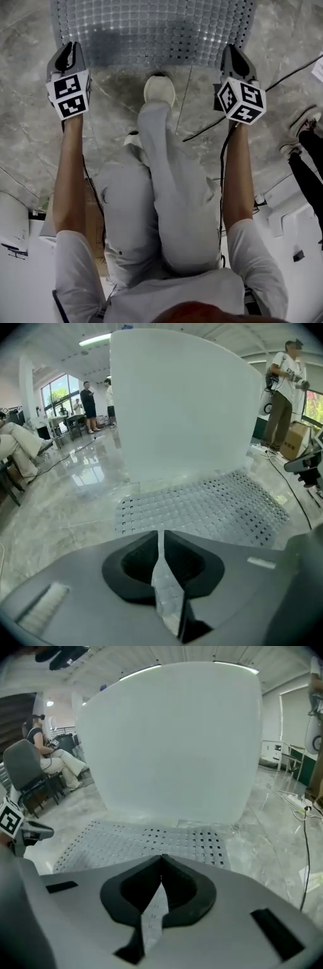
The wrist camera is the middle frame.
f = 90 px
the spot at pixel (236, 514) range from camera ... 26.4 centimetres
range the spot at pixel (236, 514) to the spot at pixel (243, 516) ... 2.5 centimetres
the spot at pixel (216, 477) distance from the spot at pixel (189, 522) ... 28.7 centimetres
